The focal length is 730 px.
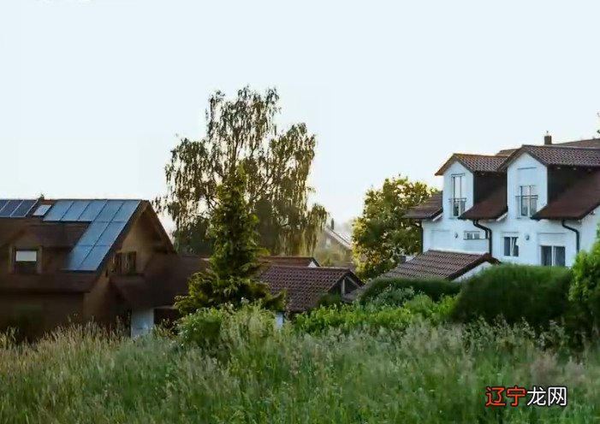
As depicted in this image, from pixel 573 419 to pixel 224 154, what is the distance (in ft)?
94.8

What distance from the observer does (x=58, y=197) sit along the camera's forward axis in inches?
1006

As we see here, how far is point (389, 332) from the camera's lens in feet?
21.1

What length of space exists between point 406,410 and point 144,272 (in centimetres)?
2058

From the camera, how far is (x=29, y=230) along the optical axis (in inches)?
844

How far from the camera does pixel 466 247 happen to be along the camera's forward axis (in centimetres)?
2631

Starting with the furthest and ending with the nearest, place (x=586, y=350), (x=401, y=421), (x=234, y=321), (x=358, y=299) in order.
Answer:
(x=358, y=299) → (x=234, y=321) → (x=586, y=350) → (x=401, y=421)

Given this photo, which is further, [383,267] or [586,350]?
[383,267]

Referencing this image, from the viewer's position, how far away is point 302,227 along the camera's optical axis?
31.2 meters

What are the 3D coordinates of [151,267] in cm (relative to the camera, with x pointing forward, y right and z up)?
(2417, -494, -183)

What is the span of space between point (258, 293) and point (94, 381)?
12.1 meters

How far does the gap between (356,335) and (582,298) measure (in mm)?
2265

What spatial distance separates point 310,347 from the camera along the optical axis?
5.38 m

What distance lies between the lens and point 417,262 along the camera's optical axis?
74.8 feet

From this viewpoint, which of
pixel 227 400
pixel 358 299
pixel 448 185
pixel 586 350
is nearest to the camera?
pixel 227 400

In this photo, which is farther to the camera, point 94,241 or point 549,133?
point 549,133

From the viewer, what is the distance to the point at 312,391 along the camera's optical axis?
4445 mm

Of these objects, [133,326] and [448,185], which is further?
[448,185]

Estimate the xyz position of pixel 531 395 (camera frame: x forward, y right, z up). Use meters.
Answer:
(3.85, 1.23, -0.97)

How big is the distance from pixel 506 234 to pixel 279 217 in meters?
10.3

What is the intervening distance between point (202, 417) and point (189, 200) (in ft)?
88.1

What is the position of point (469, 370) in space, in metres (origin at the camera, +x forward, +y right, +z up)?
(4.20, 0.98, -0.91)

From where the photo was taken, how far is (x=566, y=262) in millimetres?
21812
